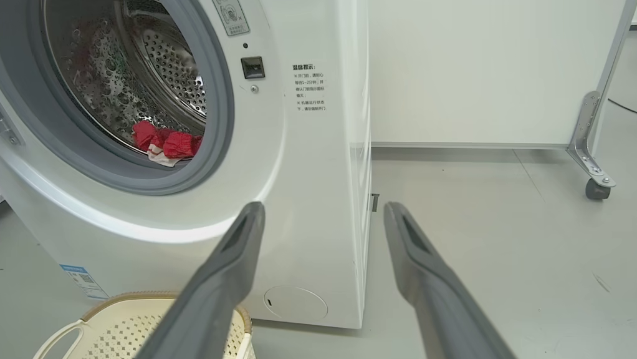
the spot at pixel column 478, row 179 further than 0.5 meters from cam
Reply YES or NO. YES.
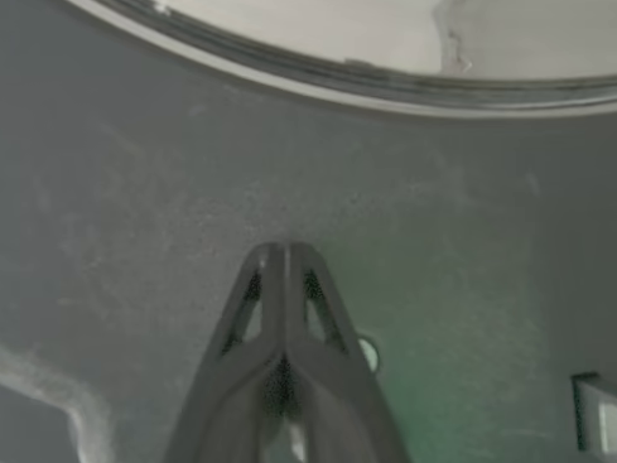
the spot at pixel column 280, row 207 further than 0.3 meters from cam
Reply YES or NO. NO.
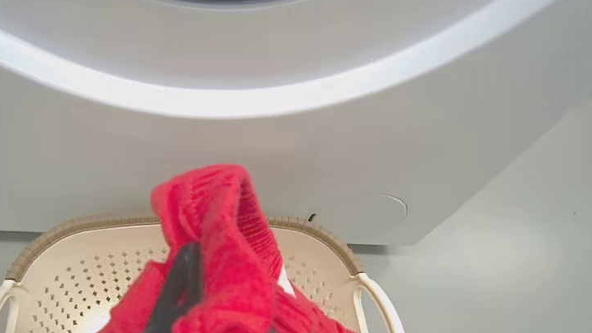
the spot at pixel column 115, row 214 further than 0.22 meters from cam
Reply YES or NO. YES.
